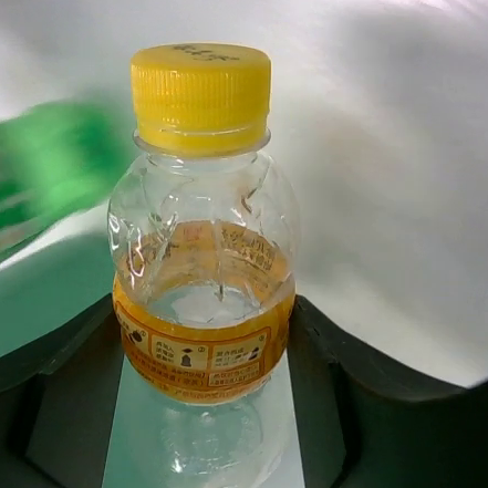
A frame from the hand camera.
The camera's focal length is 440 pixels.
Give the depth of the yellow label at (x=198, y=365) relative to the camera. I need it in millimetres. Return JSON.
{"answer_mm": 115}
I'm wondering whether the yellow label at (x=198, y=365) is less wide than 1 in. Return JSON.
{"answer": false}
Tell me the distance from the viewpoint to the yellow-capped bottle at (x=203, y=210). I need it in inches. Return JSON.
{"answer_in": 4.3}
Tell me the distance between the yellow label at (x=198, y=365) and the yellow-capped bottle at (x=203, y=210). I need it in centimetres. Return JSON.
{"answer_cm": 4.1}
